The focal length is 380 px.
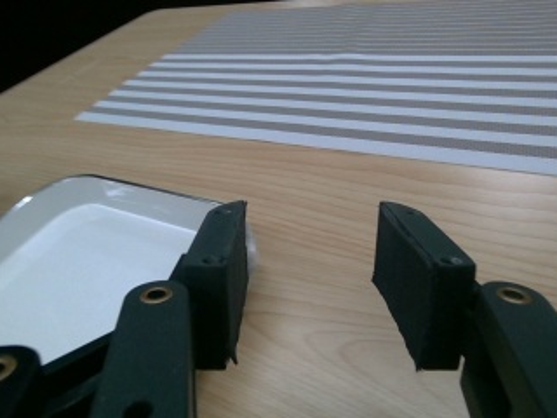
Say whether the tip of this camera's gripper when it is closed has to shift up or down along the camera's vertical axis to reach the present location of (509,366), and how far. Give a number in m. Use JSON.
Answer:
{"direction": "down", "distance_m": 0.017}

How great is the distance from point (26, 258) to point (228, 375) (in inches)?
5.70

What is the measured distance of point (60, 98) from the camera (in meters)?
0.418

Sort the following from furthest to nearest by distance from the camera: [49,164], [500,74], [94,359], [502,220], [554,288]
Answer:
[49,164], [500,74], [502,220], [554,288], [94,359]

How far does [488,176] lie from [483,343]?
16.6 centimetres

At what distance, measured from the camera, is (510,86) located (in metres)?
0.269

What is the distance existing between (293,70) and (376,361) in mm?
284

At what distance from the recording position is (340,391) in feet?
0.464

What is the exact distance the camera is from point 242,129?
29.4cm

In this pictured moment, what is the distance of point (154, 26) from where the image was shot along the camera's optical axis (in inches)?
22.21

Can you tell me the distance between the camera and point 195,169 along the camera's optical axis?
267 mm

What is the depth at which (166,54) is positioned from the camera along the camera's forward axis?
45.9 cm

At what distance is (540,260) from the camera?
0.164m

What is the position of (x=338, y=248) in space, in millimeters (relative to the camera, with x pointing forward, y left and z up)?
(191, -30, -20)

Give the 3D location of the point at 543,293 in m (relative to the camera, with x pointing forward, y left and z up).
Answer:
(0.154, -0.109, -0.035)

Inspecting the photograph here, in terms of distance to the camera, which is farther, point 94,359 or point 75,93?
point 75,93

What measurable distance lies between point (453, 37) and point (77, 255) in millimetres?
358

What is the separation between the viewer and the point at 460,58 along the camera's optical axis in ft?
1.030

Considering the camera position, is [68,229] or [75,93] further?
[75,93]

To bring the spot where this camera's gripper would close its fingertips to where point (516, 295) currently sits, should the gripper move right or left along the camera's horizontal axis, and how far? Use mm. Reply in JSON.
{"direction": "right", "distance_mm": 35}

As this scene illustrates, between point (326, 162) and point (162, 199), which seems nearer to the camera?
point (162, 199)

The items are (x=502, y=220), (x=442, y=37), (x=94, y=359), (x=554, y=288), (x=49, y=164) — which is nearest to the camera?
(x=94, y=359)

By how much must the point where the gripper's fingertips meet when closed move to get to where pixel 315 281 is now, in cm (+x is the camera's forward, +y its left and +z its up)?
(6.7, -0.8, -2.8)

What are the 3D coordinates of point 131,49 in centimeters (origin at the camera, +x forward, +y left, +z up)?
(50.1, 19.5, 21.2)

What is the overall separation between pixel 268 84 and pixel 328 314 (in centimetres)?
24.1

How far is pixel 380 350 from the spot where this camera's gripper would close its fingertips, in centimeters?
6.9

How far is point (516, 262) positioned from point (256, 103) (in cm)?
22.9
